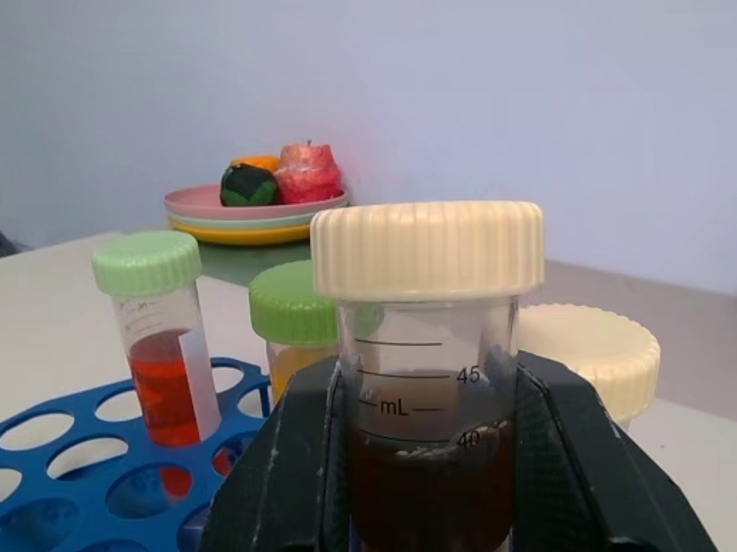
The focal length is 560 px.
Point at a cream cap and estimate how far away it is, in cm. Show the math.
Pixel: (605, 347)
Edges: (539, 306), (654, 392)
Size in the image = √((654 - 539)² + (392 - 306)²) = 144 px
Physical size ≈ 3.2 cm
Distance from the camera = focal length × physical size / size in the image = 560 × 3.2 / 144 = 12.4 cm
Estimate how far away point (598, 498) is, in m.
0.06
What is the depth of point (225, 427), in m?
0.21
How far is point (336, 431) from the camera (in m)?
0.07
